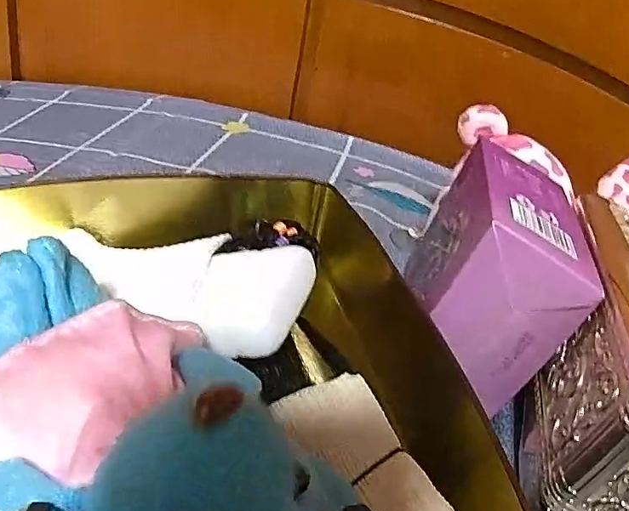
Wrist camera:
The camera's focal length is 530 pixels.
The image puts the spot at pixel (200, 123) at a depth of 48.6 cm.
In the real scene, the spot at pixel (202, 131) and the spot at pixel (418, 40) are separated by 23.5 cm, point to point.
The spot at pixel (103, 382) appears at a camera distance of 11.9 cm.
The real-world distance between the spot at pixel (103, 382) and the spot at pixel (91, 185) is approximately 17.8 cm.
